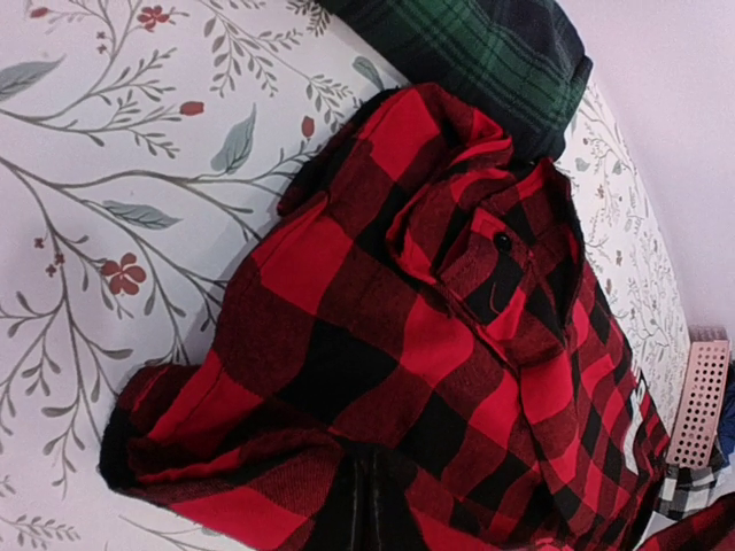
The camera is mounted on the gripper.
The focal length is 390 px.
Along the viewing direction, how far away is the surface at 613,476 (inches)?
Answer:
Somewhere near 11.0 inches.
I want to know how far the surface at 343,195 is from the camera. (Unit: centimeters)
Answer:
Roughly 16.2 centimeters.
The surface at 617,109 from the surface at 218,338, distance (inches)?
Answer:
~18.1 inches
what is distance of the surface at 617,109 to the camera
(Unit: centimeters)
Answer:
The surface at 617,109 sits about 35.7 centimeters away.
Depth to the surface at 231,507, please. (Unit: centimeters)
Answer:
Its depth is about 11.1 centimeters.
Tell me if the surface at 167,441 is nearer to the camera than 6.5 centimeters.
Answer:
nope
